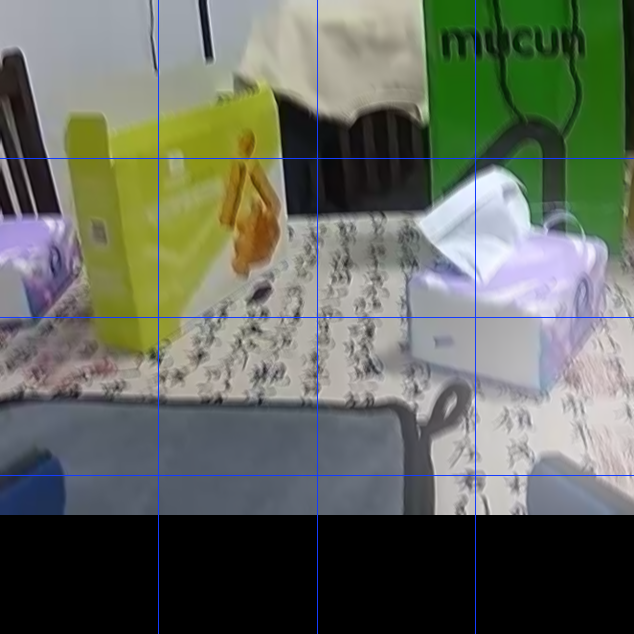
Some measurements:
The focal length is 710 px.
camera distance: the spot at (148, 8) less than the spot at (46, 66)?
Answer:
no
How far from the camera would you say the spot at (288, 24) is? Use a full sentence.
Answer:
The distance from the camera to the spot at (288, 24) is 1.41 metres.
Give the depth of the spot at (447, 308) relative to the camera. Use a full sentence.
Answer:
In this image, the depth of the spot at (447, 308) is roughly 0.44 metres.
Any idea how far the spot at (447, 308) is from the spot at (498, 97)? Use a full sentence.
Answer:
The vector from the spot at (447, 308) to the spot at (498, 97) has a length of 0.23 metres.
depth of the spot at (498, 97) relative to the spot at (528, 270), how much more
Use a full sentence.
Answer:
Along the optical axis, the spot at (498, 97) lies beyond the spot at (528, 270) by 0.15 metres.
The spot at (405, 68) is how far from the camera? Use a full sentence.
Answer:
The camera depth at the spot at (405, 68) is 1.41 metres.
